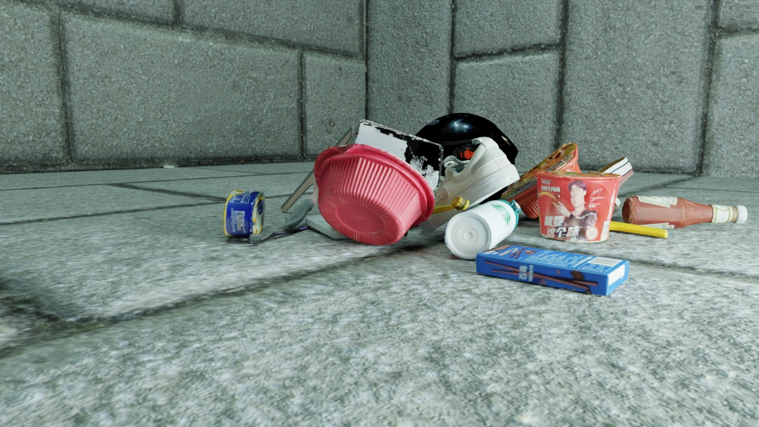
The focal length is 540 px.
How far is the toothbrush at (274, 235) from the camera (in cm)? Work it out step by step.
Edge pixels: (248, 239), (307, 229)
Actual size across the view ≈ 10.1 cm
Apparent size = √((307 − 248)² + (239 − 229)²) = 60 px
Distance from the camera = focal length × actual size ÷ apparent size = 540 × 10.1 ÷ 60 = 90.9 cm
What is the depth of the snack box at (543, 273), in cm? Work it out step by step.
Edge pixels: (476, 258), (627, 279)
Actual size across the view ≈ 18.2 cm
Apparent size = √((627 − 476)² + (279 − 258)²) = 152 px
Distance from the camera = focal length × actual size ÷ apparent size = 540 × 18.2 ÷ 152 = 64.7 cm
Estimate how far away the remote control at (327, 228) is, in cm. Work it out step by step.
Edge pixels: (306, 216), (347, 237)
Actual size across the view ≈ 8.1 cm
Apparent size = √((347 − 306)² + (237 − 216)²) = 46 px
Distance from the camera = focal length × actual size ÷ apparent size = 540 × 8.1 ÷ 46 = 95.1 cm
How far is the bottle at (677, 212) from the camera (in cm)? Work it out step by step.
Edge pixels: (622, 210), (747, 215)
Actual size across the view ≈ 23.4 cm
Apparent size = √((747 − 622)² + (215 − 210)²) = 125 px
Distance from the camera = focal length × actual size ÷ apparent size = 540 × 23.4 ÷ 125 = 101.1 cm
